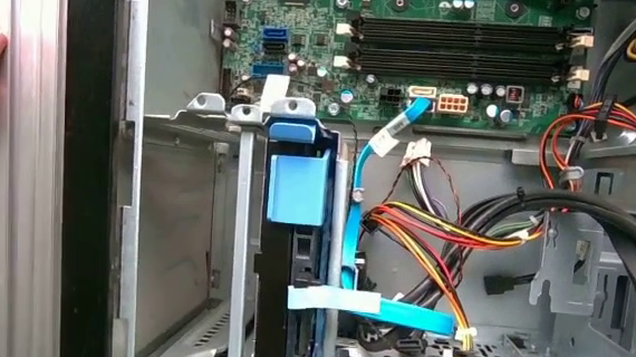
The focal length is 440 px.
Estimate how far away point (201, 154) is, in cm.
29.7
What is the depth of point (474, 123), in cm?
29.6
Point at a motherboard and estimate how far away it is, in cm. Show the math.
Position in the image: (376, 23)
Edge pixels: (225, 18), (591, 41)
Size in the image = sqrt((591 - 225)**2 + (41 - 18)**2) = 367 px
Actual size ~ 23.4 cm
Depth = focal length * actual size / size in the image = 440 * 23.4 / 367 = 28.1 cm
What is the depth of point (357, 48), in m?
0.283
